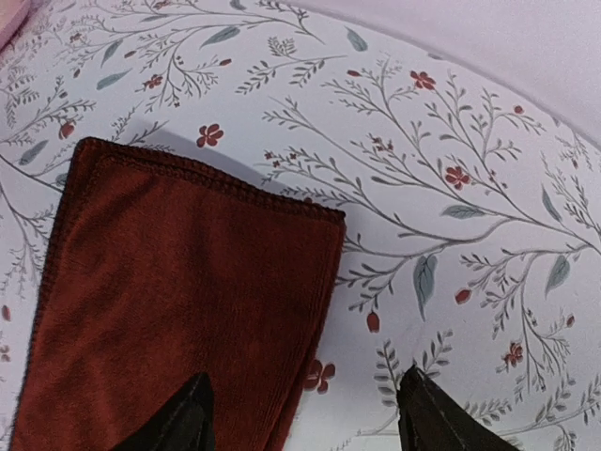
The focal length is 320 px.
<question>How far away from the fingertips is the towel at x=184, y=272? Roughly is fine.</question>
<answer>Approx. 8cm</answer>
